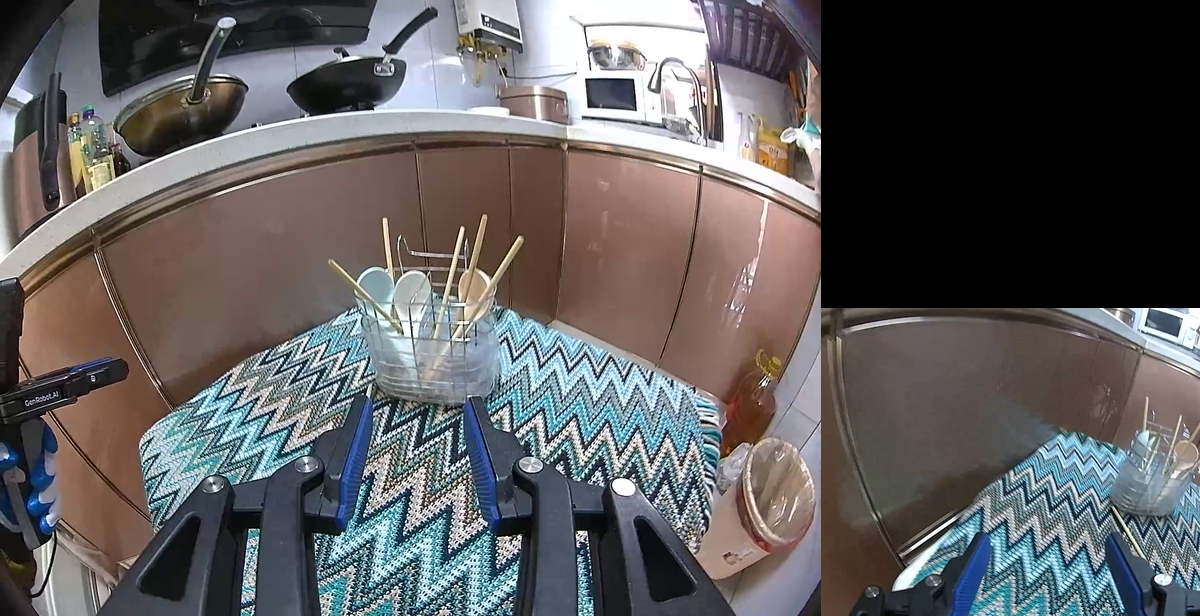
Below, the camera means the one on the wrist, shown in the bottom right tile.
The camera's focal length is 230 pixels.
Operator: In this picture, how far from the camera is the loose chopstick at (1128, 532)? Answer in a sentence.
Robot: I'd say 30.6 centimeters.
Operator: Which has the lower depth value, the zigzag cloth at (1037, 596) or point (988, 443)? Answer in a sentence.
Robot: The zigzag cloth at (1037, 596) is closer.
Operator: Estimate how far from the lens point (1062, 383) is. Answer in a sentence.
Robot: The camera is 45.6 centimeters from point (1062, 383).
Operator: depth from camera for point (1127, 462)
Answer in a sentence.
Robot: It's 32.3 centimeters away.
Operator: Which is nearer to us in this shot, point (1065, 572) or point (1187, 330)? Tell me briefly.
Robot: Point (1065, 572).
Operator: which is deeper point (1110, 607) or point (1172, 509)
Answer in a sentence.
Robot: Point (1172, 509) is further.
